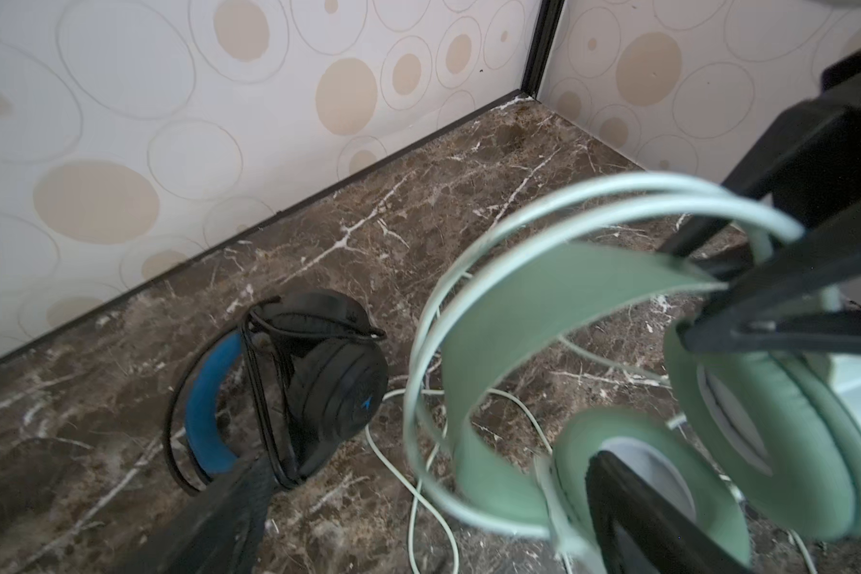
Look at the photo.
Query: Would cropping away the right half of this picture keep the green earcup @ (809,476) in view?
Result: No.
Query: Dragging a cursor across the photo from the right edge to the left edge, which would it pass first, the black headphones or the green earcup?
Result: The green earcup.
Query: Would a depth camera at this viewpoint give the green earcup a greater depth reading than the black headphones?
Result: No.
